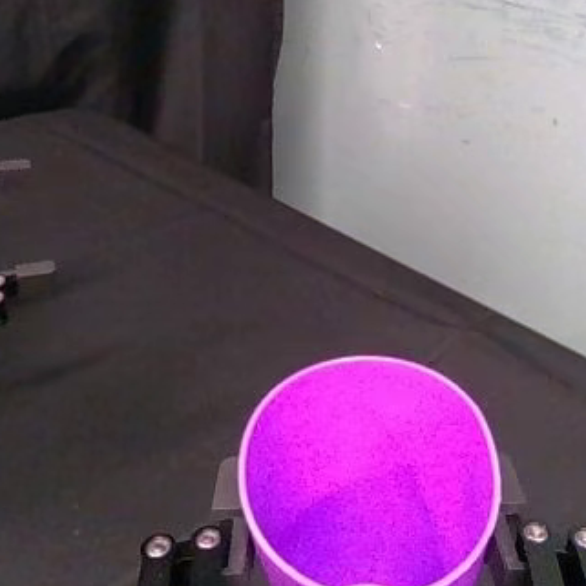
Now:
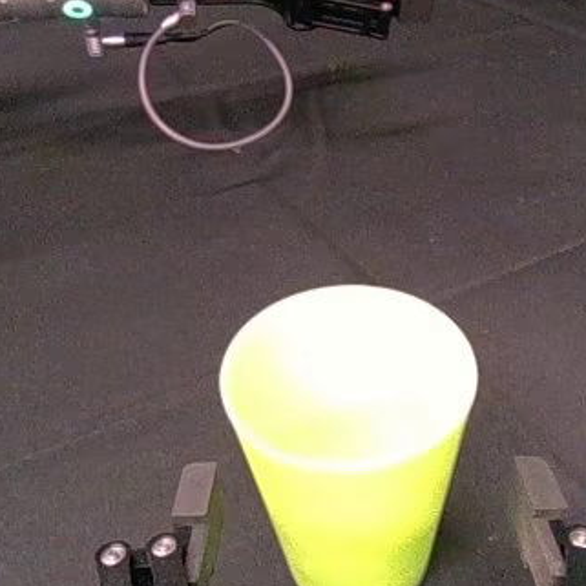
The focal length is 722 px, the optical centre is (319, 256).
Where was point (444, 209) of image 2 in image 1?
[95, 481]
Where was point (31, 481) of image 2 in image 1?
out of view
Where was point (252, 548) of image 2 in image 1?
out of view
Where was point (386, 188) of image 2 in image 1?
[34, 461]
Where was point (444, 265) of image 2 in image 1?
[88, 566]
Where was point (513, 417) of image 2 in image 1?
out of view
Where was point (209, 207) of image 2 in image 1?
out of view
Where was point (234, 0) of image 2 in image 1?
out of view
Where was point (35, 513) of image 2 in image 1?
out of view
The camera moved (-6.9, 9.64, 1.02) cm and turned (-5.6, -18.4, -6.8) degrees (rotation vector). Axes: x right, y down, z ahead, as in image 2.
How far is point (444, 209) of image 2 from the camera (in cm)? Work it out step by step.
Same point in image 1: (95, 481)
Lens distortion: small
Without the rotation = (95, 481) rotated by (5.6, 18.4, 6.8) degrees = (317, 384)
Disparity in y = 384 - 209 = 175 px
Pixels from centre = 384 - 256 = 128 px
Depth = (focal length × move down - pixels from centre × move ahead) / disparity = (722 × 9.64 - 128 × 1.02) / 175 = (6960.08 - 130.56) / 175 = 6829.52 / 175 = 39.0 cm
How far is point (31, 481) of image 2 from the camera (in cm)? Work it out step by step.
Same point in image 1: out of view, so can't triangulate
Depth by eye ≈ 25.8 cm
